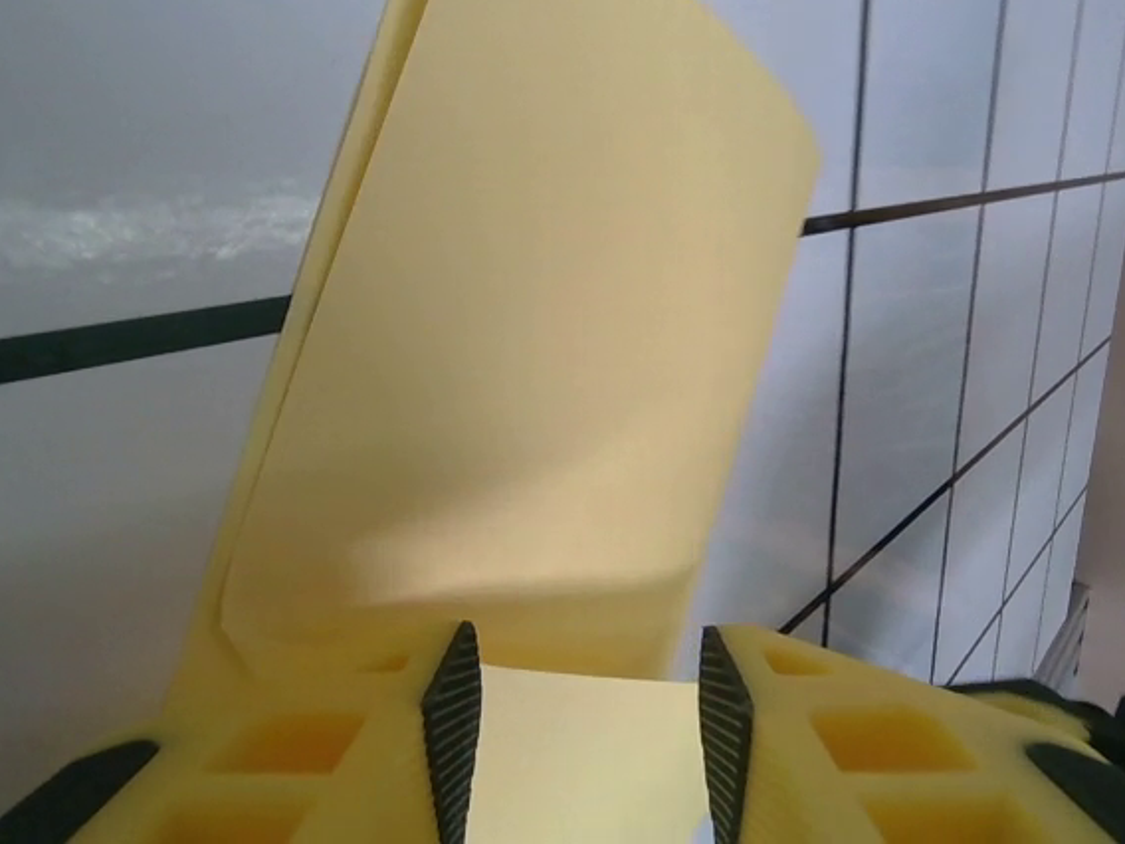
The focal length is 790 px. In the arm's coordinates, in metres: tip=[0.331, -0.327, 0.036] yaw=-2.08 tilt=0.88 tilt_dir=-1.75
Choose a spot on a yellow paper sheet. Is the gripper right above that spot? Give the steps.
Yellow paper sheet: at (543, 290)
Where the gripper would land: (449, 590)
Offset right in the image ≈ 0.019 m
Offset up in the image ≈ 0.040 m
Image right, in the arm's axes = (cos(yaw), sin(yaw)) = (cos(-2.08), sin(-2.08)) = (-0.487, -0.873)
Image up, in the arm's axes = (-sin(yaw), cos(yaw)) = (0.873, -0.487)
Move = offset right · image right + offset up · image up = 0.019 · (-0.487, -0.873) + 0.040 · (0.873, -0.487) = (0.026, -0.036) m
Goal = tip + move = (0.331, -0.327) + (0.026, -0.036) = (0.357, -0.363) m
Distance to move = √(0.026² + (-0.036)²) = 0.044 m
Lined up (within 0.02 m)? 0.044 ≥ 0.02, so no
